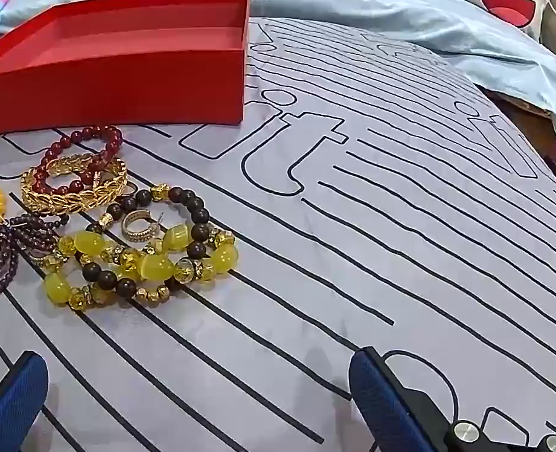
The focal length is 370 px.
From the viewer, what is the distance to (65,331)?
0.125m

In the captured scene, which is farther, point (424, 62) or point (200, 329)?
point (424, 62)

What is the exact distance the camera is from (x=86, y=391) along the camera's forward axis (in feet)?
0.362

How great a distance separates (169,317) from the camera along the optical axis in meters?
0.137

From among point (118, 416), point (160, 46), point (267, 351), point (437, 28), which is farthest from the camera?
point (437, 28)

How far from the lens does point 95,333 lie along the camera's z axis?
12.7 centimetres

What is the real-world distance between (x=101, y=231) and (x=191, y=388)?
8.6 cm

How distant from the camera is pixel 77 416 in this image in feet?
0.337

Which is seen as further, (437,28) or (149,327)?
(437,28)

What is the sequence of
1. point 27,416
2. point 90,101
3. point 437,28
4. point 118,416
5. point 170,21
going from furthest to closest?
point 437,28 > point 170,21 > point 90,101 > point 118,416 > point 27,416

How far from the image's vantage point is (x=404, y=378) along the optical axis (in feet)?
0.422

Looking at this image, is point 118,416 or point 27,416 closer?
point 27,416

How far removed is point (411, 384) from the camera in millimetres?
127

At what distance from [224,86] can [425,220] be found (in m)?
0.134

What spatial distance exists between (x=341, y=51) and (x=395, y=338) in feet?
1.042

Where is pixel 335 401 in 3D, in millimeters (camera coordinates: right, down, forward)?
(22, 60, 121)

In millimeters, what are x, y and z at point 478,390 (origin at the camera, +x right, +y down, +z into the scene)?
(86, 63, 127)

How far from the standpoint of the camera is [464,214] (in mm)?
198

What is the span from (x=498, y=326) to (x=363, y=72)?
256mm

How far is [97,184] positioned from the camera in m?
0.170

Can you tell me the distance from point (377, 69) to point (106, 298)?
0.320m

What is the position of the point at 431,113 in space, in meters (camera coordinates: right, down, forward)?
(0.128, -0.091, 0.279)
